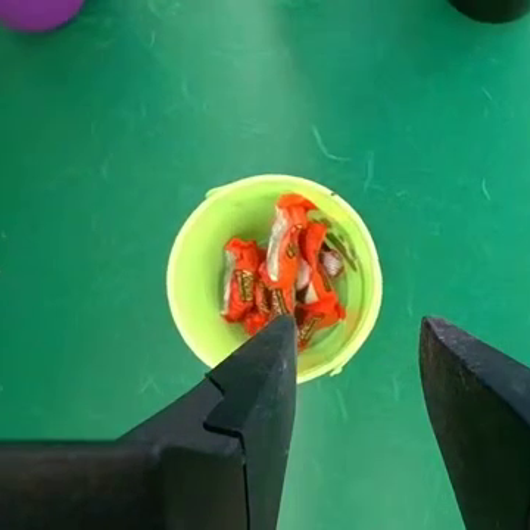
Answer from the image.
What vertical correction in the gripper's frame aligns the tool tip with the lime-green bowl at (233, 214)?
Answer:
You'd move 3.9 cm down.
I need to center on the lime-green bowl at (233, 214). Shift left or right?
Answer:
Should be left.
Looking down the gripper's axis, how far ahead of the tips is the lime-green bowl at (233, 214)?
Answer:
Roughly 26.6 cm ahead of the tips.
